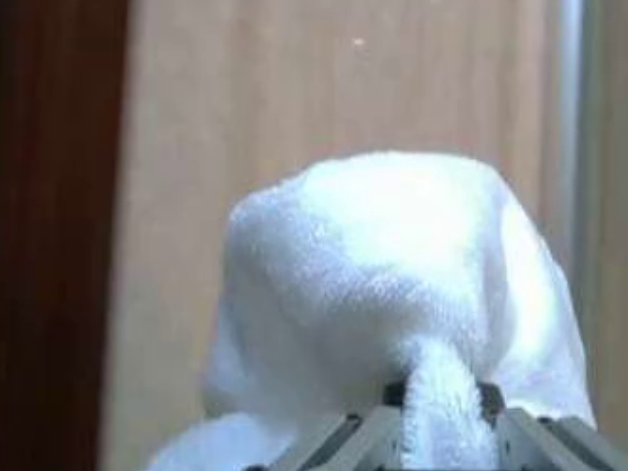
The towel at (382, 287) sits 19.7 cm from the camera.
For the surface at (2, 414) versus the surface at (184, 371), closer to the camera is the surface at (2, 414).
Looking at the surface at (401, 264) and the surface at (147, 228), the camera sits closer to the surface at (401, 264).
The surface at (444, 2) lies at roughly 56.9 cm from the camera.
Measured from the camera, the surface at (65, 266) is 34.5 cm away.
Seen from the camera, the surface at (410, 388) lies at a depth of 19.7 cm.
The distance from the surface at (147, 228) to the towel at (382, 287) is 23.0 cm.
